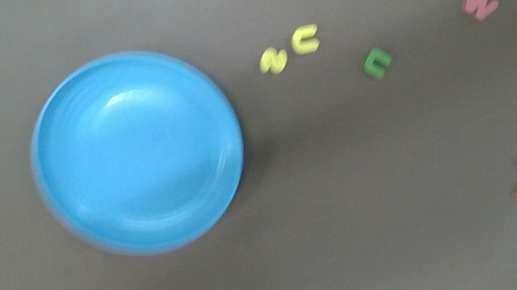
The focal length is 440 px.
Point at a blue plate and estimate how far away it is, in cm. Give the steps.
Pixel: (139, 151)
Endpoints: (32, 152), (241, 152)
Span in the image = 241 − 32 = 209 px
True span ≈ 19.9 cm
Distance = focal length × true span / span in the image = 440 × 19.9 / 209 = 41.9 cm
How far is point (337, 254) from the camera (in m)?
0.495
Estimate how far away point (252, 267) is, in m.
0.489
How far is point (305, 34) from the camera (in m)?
0.431
